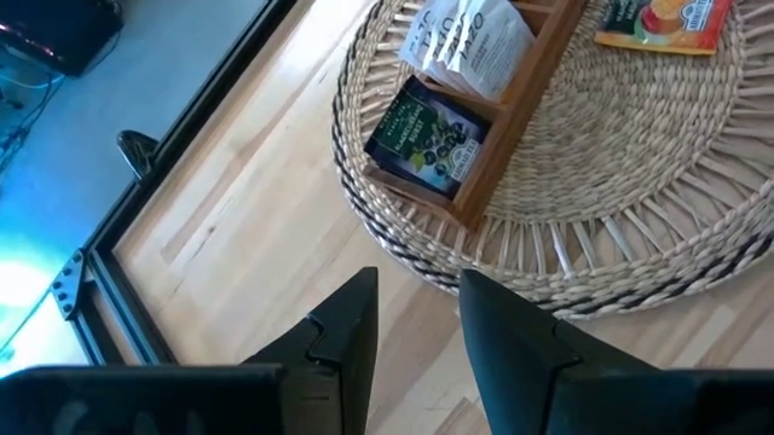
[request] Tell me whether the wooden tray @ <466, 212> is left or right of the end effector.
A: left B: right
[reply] B
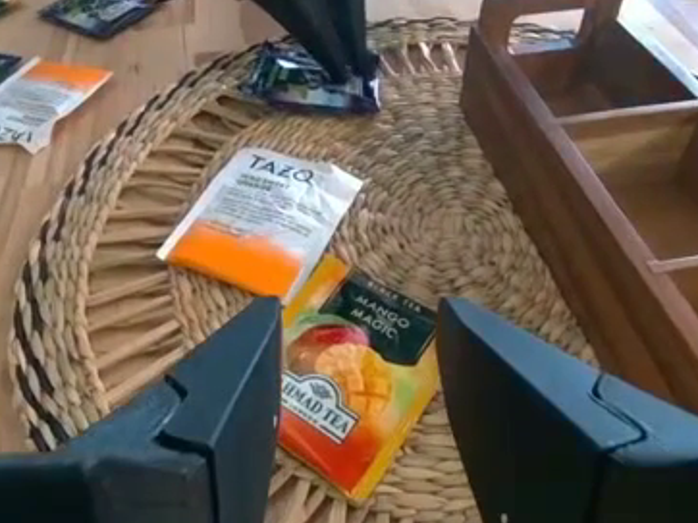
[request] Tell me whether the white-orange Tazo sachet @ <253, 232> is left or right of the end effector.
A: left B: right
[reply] A
